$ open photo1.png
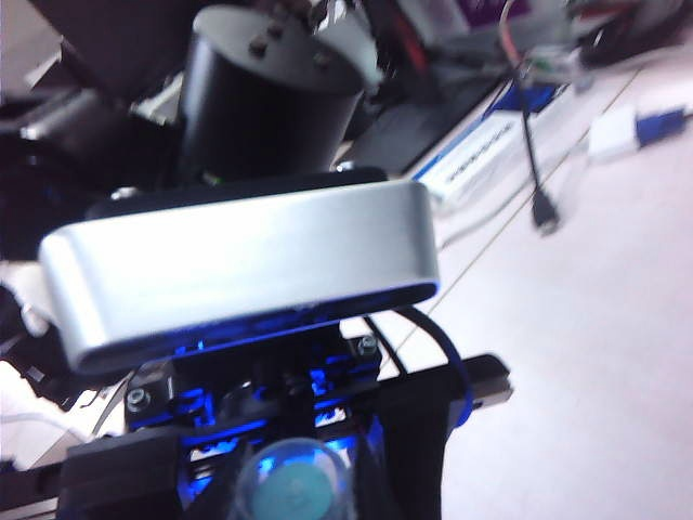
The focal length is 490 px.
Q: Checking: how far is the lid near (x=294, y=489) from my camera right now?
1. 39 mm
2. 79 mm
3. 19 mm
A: 2. 79 mm
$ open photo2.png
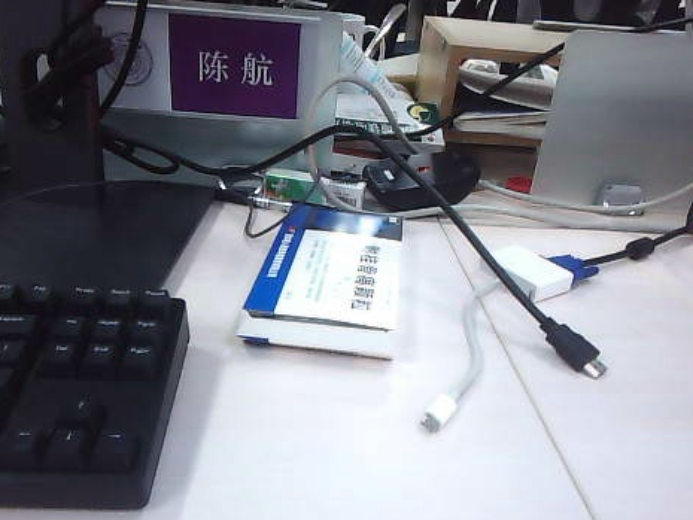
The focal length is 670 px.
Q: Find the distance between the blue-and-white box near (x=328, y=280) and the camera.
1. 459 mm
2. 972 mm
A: 1. 459 mm
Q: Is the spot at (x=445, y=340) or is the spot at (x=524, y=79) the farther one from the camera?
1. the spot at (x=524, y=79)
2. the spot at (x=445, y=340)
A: 1. the spot at (x=524, y=79)
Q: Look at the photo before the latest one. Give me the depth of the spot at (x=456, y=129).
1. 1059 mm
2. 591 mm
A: 2. 591 mm
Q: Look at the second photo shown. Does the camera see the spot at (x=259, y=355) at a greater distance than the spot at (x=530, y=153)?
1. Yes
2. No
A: 2. No
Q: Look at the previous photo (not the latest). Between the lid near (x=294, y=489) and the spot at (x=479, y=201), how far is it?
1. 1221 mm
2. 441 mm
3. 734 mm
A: 2. 441 mm
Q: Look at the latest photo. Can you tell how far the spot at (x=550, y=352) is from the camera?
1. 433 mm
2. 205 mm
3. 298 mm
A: 1. 433 mm
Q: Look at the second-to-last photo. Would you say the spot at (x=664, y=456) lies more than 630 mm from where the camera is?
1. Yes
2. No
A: 2. No
